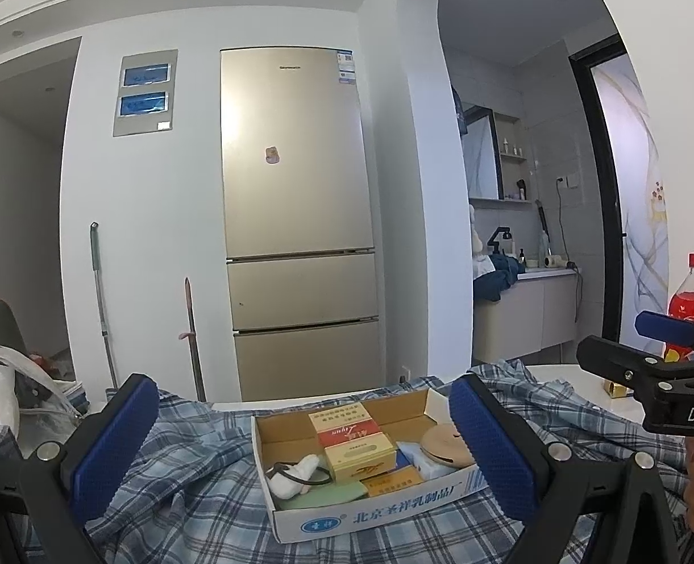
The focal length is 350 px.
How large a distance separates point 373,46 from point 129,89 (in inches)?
52.62

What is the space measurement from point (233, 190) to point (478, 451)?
1.154 meters

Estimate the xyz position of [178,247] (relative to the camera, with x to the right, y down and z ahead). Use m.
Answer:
(-0.800, -0.166, 1.521)

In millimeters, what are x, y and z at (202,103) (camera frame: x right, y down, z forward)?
(-713, -916, 1500)

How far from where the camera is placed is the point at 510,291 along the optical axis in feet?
4.958

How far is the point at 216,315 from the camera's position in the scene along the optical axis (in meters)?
1.592

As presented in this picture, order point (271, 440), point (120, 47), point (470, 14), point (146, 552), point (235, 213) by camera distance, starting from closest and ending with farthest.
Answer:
point (146, 552), point (271, 440), point (235, 213), point (120, 47), point (470, 14)

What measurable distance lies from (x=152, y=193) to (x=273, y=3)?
4.360 ft

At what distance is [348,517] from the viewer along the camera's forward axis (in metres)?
0.230

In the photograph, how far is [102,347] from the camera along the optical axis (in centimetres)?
142.2

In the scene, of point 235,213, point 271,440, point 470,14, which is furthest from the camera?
point 470,14

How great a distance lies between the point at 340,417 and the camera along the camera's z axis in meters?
0.327

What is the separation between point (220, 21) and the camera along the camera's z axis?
148.1 cm

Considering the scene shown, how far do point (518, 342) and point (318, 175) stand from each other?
123.3 centimetres

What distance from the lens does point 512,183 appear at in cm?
204.1

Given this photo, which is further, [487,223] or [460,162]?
[487,223]

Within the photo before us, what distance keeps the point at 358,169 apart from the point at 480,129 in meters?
1.325

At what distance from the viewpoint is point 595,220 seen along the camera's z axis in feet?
5.499

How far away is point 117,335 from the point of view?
1446 millimetres

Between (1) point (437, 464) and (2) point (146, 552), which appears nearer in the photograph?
(2) point (146, 552)

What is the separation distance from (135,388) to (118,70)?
6.802ft

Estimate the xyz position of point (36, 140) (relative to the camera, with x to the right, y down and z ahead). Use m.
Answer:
(-3.048, -1.429, 2.216)

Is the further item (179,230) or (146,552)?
(179,230)
